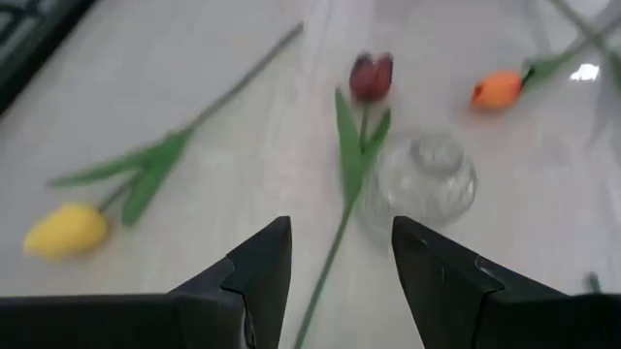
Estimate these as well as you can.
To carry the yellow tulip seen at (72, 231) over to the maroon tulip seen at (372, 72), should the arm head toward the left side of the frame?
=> No
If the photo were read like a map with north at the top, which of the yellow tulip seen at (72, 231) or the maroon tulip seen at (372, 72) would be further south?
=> The yellow tulip
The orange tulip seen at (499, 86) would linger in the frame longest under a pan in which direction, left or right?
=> Right
